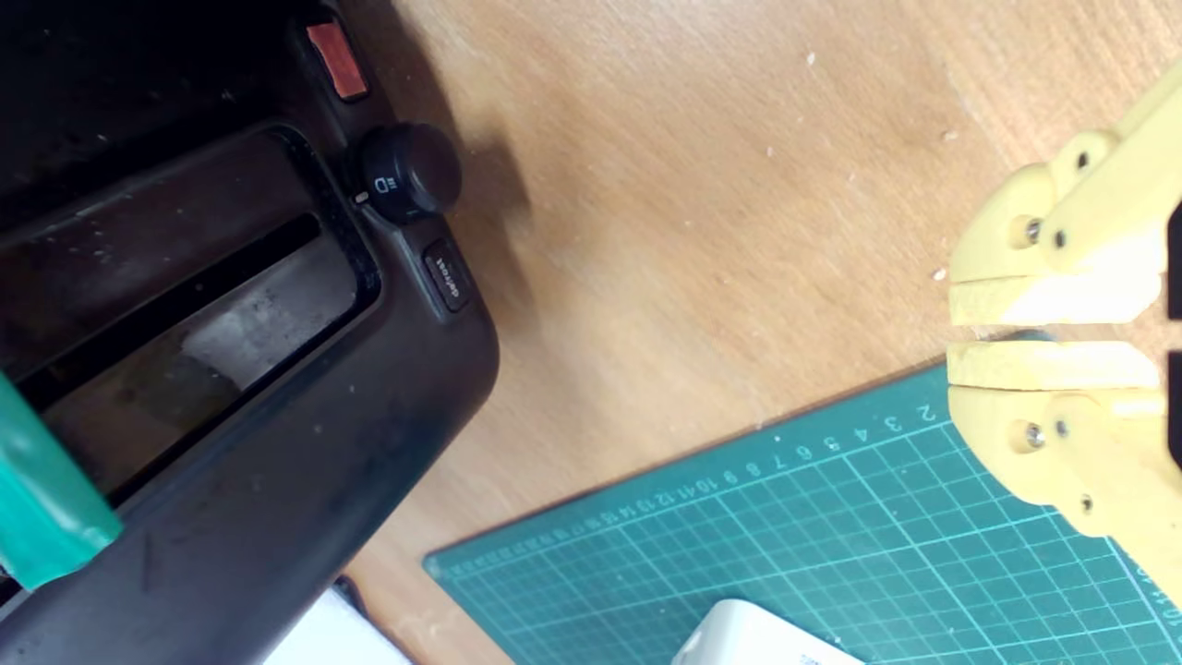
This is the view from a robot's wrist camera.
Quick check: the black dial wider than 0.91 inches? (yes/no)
Yes

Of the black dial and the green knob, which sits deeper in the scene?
The black dial

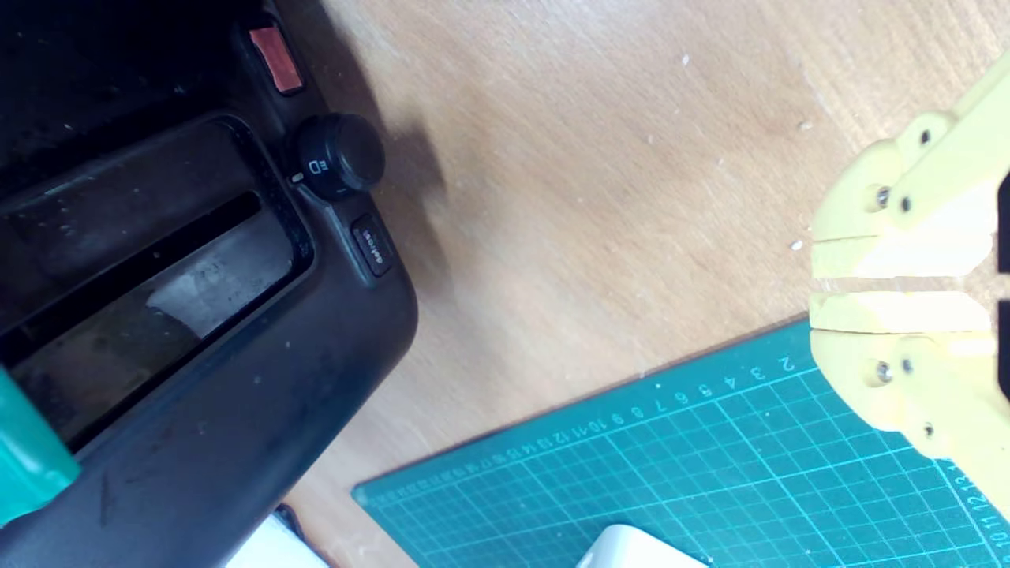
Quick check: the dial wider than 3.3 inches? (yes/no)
No

